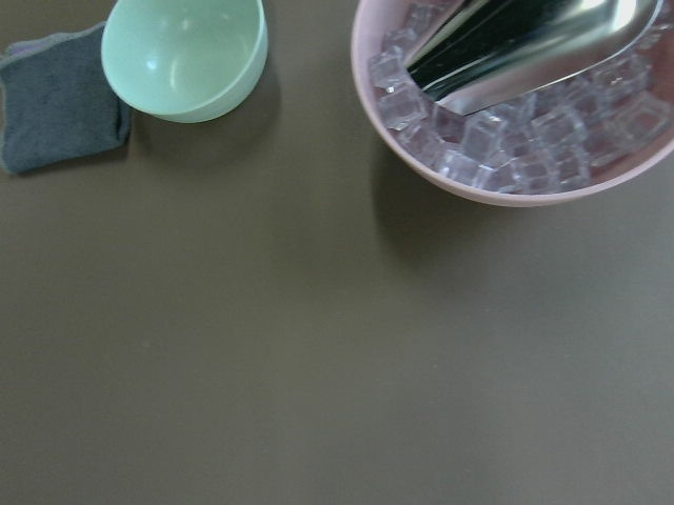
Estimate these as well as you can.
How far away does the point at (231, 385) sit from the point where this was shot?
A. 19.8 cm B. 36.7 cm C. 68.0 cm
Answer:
B.
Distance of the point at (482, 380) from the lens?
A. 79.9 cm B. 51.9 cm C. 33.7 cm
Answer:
C.
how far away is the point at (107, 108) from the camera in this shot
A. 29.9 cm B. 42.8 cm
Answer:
B.
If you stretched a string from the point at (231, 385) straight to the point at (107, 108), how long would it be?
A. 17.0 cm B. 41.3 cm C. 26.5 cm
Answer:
C.
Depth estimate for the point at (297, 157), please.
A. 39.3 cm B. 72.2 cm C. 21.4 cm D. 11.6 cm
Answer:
A.
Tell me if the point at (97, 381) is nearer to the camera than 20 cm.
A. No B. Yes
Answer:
A.
